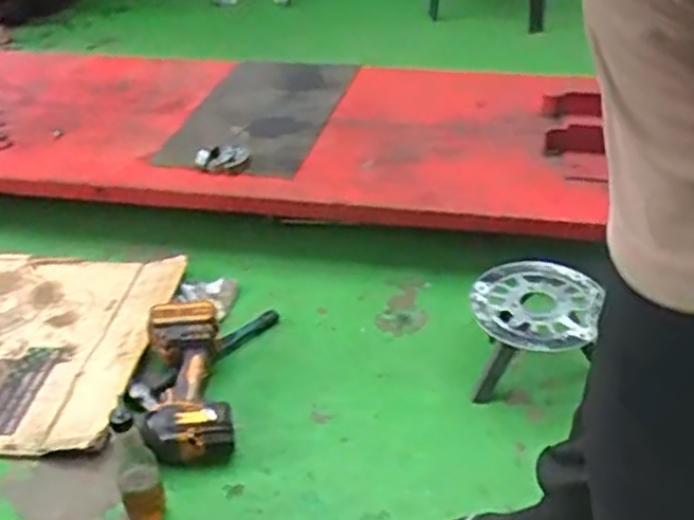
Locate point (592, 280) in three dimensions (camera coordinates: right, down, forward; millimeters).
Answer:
(400, 34, 1206)

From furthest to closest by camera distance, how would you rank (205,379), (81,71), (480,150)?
(81,71), (480,150), (205,379)

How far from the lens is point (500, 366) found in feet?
3.826

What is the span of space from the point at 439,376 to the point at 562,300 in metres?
0.239

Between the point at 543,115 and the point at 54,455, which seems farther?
the point at 543,115

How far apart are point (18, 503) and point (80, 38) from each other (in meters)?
2.006

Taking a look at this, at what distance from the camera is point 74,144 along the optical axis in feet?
5.357

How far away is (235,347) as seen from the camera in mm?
1285

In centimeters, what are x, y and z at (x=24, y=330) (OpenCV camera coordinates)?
(-58.5, 12.8, 134.7)

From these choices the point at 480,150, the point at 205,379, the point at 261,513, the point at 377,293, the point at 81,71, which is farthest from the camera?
the point at 81,71

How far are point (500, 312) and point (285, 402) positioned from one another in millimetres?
375

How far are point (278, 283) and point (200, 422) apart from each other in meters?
0.405

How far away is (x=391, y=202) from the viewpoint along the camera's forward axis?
4.878 ft

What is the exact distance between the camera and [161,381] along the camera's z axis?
3.897ft

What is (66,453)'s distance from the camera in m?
1.104

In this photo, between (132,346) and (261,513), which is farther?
(132,346)

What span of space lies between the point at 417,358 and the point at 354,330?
0.130 metres

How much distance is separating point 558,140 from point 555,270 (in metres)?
0.368

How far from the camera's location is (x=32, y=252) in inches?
62.25

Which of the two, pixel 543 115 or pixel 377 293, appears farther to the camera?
pixel 543 115

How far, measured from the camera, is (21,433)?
1.138 metres

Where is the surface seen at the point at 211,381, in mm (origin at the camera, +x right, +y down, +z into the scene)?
(-216, 192, 1176)

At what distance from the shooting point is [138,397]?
117.1cm
